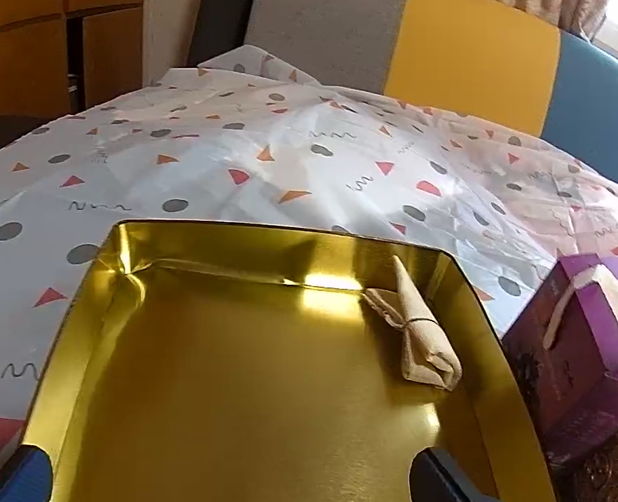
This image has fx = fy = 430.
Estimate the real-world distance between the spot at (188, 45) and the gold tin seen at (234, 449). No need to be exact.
I get 142 cm.
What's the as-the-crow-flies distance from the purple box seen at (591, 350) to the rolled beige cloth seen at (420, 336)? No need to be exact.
Approximately 12 cm.
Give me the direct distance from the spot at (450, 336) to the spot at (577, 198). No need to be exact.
Somewhere around 56 cm.
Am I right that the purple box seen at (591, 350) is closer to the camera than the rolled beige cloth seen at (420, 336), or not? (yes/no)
yes
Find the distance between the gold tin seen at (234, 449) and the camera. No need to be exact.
23 cm, roughly.
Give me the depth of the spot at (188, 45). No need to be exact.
It's roughly 133 cm from the lens.
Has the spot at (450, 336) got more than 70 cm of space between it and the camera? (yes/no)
no
